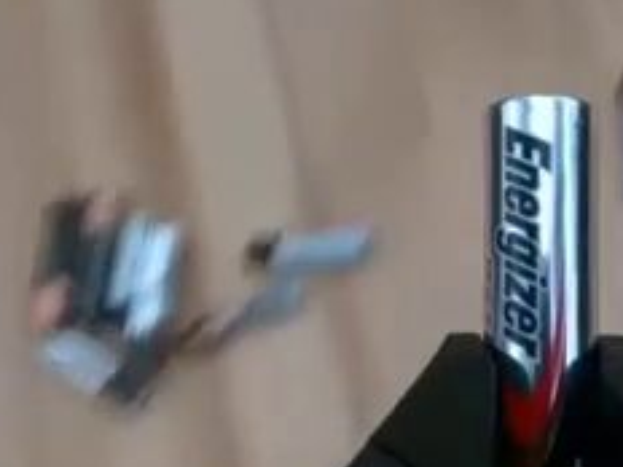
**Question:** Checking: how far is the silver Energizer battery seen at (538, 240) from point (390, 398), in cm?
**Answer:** Around 19.4 centimetres.

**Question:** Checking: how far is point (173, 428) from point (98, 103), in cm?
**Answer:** Around 13.3 centimetres.

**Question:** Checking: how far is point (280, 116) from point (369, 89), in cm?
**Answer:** Around 3.5 centimetres.

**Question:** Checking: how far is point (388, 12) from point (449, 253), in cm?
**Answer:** Around 10.0 centimetres.

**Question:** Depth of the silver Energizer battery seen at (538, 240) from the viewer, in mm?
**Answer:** Around 97 millimetres.

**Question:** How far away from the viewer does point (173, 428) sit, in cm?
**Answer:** Around 30.5 centimetres.

